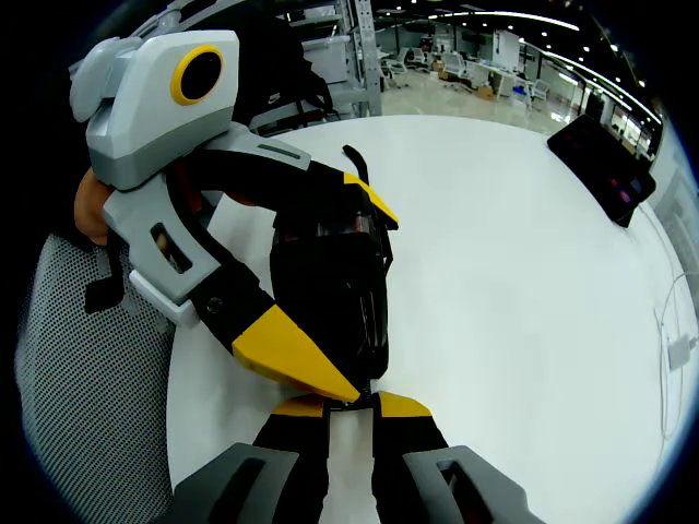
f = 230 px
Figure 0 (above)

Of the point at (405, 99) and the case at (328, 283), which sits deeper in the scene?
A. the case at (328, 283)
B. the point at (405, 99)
B
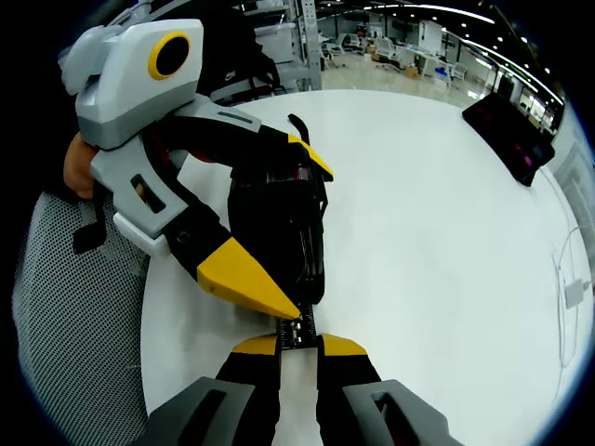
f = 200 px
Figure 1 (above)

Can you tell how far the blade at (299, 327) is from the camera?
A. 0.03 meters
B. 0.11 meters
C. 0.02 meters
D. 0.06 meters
B
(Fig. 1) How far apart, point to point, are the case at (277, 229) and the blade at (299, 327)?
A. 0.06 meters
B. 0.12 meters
A
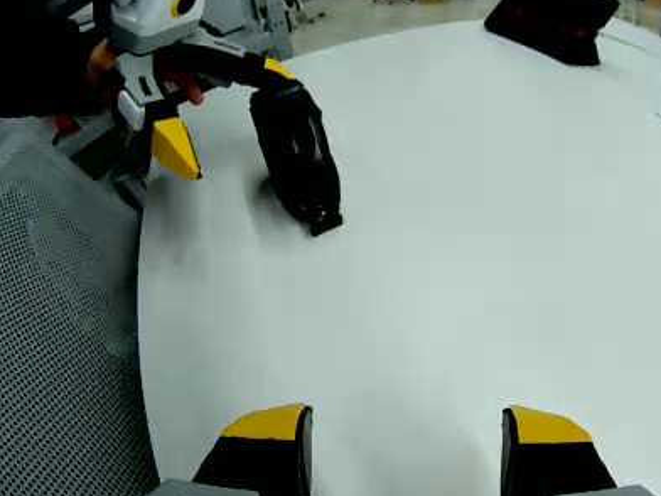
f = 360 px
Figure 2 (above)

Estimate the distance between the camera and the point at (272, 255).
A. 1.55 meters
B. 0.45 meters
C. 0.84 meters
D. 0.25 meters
D
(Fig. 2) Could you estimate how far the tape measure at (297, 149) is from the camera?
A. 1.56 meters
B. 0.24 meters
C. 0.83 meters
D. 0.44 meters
B
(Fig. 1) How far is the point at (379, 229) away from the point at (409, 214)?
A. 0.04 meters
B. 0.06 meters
A
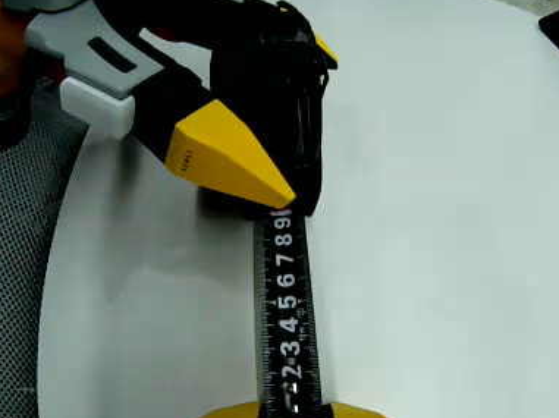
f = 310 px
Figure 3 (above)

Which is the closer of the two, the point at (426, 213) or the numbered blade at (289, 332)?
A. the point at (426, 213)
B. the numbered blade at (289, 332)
B
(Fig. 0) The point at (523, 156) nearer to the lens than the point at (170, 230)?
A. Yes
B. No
B
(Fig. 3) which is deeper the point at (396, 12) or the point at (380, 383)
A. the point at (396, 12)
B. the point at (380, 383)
A
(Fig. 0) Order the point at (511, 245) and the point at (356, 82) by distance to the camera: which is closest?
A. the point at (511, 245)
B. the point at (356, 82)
A
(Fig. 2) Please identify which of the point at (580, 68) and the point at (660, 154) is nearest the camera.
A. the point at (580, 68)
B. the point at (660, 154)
B
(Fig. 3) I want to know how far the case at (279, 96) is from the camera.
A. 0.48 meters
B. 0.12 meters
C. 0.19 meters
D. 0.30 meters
B
